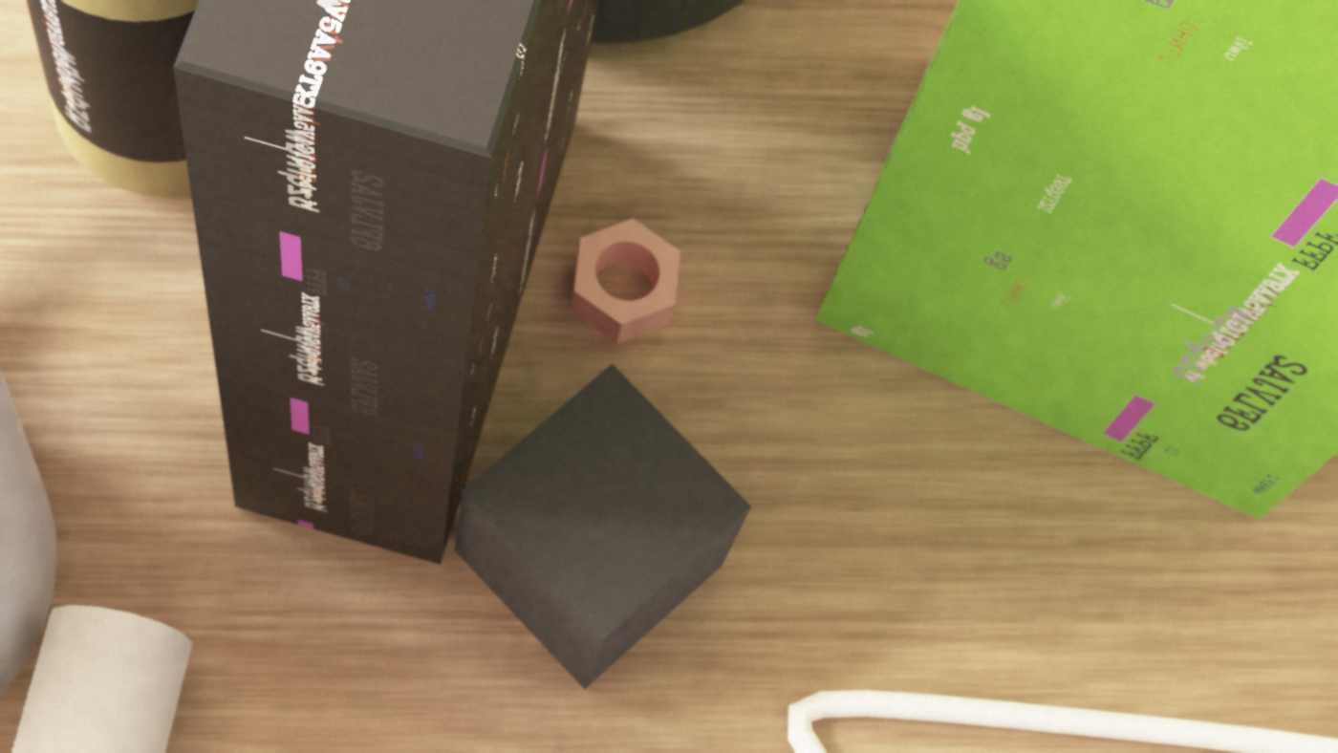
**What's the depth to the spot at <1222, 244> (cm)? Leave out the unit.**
38.4

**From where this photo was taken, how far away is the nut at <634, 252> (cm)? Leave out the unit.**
46.4

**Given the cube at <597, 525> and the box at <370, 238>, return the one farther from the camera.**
cube

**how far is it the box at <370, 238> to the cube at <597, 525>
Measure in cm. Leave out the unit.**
10.8

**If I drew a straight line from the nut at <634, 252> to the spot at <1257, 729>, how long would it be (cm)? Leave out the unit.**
14.7

